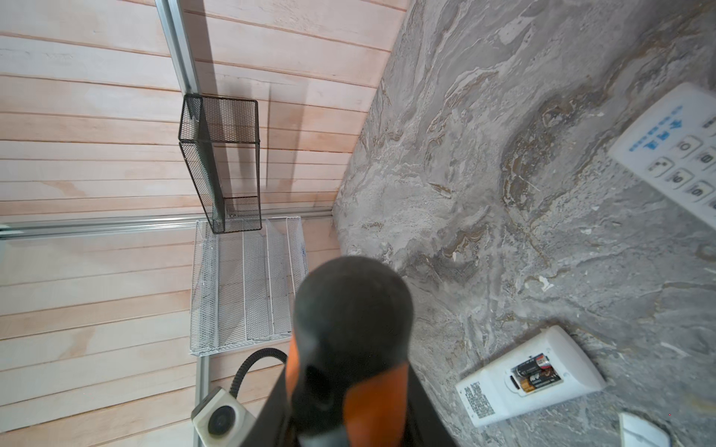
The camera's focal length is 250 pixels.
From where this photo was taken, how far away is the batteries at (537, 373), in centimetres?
approx. 24.2 centimetres
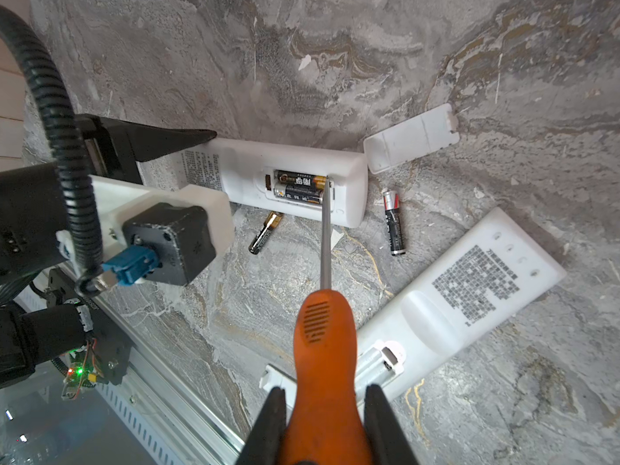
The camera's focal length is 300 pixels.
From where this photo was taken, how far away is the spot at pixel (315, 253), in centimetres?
approx. 24.3 centimetres
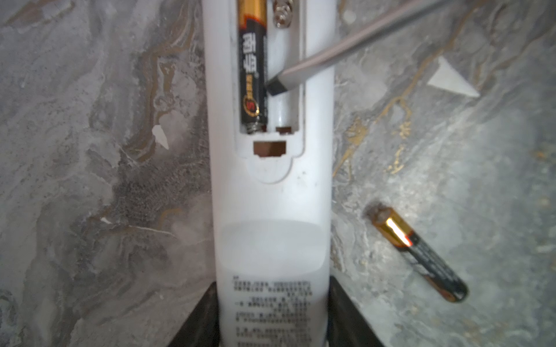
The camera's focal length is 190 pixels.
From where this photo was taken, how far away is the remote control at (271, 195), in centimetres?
approx. 7.3 centimetres
